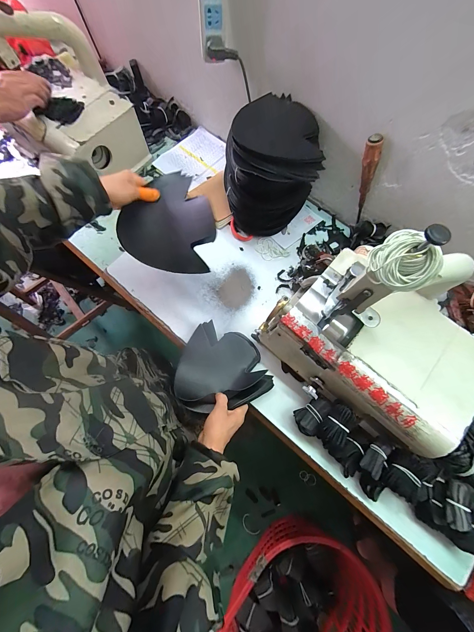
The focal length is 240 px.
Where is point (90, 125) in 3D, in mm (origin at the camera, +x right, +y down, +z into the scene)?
(-350, -457, 575)

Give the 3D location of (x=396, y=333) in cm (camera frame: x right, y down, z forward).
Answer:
(28.8, 3.1, 44.1)

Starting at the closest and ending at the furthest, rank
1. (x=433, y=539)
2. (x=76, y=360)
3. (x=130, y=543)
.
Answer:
(x=130, y=543) → (x=76, y=360) → (x=433, y=539)

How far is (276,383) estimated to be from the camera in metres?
0.546

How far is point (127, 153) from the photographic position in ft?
2.167

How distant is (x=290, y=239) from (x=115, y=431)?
58.3cm

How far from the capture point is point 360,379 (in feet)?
1.381

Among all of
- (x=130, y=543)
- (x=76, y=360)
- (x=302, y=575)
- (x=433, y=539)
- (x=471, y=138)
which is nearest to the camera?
(x=130, y=543)

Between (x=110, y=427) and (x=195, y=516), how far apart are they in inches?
6.99

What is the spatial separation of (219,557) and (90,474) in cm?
125.7

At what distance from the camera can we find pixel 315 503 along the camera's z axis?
1.136 m

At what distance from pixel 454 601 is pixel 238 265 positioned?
995 millimetres

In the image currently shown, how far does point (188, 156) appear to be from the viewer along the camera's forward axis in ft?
2.393

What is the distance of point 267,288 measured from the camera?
61.7 cm

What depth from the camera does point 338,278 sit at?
1.541 feet

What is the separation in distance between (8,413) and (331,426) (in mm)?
466

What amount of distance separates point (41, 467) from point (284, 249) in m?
0.616

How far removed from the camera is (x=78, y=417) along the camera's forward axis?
261 millimetres

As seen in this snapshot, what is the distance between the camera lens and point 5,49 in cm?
52.6

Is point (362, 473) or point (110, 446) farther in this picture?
point (362, 473)

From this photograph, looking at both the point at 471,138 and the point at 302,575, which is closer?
the point at 471,138

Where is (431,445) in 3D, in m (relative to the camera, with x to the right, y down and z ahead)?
(0.318, 0.211, 0.400)

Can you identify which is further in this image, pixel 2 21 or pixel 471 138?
pixel 2 21
